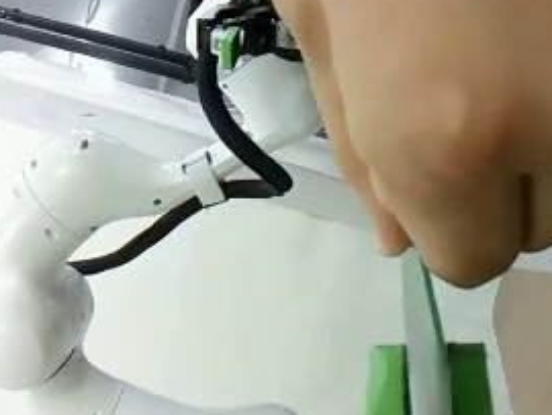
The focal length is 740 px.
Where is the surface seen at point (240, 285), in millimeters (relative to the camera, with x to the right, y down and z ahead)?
(-96, 202, 1933)

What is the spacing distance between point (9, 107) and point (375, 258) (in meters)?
1.059

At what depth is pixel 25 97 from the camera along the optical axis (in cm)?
199.8

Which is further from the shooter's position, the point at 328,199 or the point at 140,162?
the point at 328,199

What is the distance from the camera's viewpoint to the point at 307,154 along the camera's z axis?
83.04 inches

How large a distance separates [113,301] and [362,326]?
689 millimetres

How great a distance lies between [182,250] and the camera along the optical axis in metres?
1.917

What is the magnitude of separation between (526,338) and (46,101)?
5.364 feet

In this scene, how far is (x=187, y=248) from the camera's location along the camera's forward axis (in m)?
1.912

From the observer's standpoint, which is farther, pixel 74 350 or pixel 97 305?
pixel 97 305

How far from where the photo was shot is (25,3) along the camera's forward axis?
3302mm

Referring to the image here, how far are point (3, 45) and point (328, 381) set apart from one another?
55.32 inches

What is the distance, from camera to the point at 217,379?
2073mm

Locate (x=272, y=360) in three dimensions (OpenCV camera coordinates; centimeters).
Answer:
(-1.6, 42.1, 201.6)

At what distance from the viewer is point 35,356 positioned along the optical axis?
2.486 ft

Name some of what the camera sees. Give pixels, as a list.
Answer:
- thin PCB (420,307)

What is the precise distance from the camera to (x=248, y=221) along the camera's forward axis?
1.855 meters

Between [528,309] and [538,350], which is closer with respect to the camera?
[538,350]
